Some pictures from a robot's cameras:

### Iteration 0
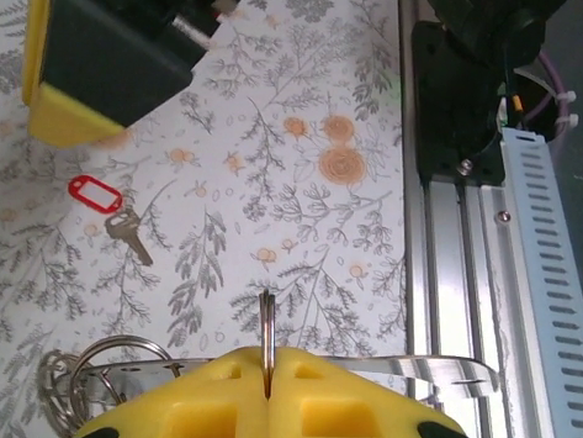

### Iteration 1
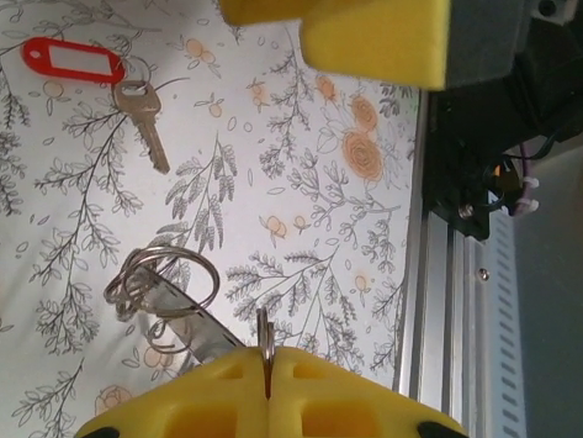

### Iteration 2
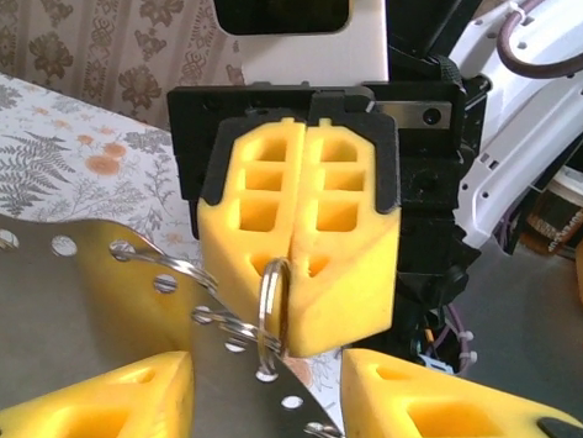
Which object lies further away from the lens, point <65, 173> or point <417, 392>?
point <65, 173>
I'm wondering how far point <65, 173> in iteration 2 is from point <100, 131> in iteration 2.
11 cm
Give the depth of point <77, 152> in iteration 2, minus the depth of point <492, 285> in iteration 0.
20 cm
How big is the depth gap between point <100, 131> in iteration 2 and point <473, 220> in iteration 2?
20 cm
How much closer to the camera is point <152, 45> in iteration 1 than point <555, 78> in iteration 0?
21 cm
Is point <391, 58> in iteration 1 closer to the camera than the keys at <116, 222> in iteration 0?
yep
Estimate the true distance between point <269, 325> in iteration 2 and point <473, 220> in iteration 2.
36 cm
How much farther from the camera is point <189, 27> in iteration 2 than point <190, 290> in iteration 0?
32 cm
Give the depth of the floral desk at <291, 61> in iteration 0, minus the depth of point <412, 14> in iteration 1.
35 cm
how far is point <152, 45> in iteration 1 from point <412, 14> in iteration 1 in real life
19 cm
